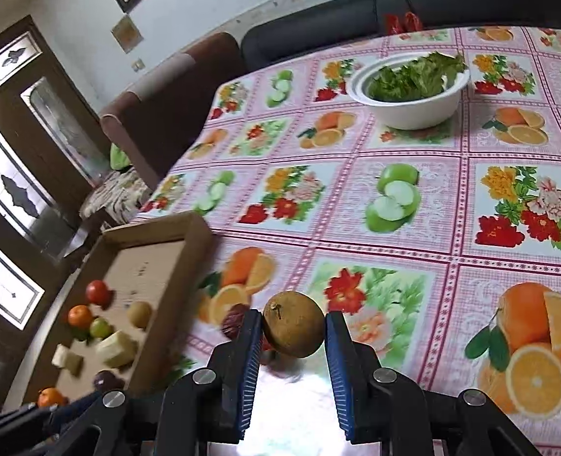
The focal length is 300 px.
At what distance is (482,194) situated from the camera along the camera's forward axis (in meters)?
0.214

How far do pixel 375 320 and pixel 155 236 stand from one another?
298mm

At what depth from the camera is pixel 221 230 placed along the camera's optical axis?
346mm

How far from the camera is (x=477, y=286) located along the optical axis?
17.1cm

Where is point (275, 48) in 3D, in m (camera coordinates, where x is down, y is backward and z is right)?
(-0.963, -1.429, -0.036)

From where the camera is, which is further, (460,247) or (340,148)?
(340,148)

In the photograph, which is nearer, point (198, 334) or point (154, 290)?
point (198, 334)

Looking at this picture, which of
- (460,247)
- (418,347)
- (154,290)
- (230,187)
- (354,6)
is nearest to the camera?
(418,347)

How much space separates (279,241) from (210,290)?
82 mm

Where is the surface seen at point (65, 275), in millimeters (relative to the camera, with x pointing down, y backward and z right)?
(470, -2603, -2287)

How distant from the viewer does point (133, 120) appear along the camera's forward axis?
1236 mm

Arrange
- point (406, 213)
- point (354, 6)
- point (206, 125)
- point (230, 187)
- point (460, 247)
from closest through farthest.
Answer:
point (460, 247) < point (406, 213) < point (230, 187) < point (206, 125) < point (354, 6)

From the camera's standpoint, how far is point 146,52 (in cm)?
204.7

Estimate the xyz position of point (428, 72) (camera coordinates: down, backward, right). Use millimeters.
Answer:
(-171, -270, 158)

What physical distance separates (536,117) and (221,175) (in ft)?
1.403

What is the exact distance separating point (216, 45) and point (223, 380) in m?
1.938

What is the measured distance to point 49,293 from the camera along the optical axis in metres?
2.430

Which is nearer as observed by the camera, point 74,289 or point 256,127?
point 74,289

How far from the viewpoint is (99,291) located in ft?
1.079

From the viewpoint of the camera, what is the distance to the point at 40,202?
2354 mm

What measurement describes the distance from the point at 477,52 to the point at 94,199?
8.933 feet

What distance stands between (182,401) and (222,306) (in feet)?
0.662

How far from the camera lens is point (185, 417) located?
0.199 ft
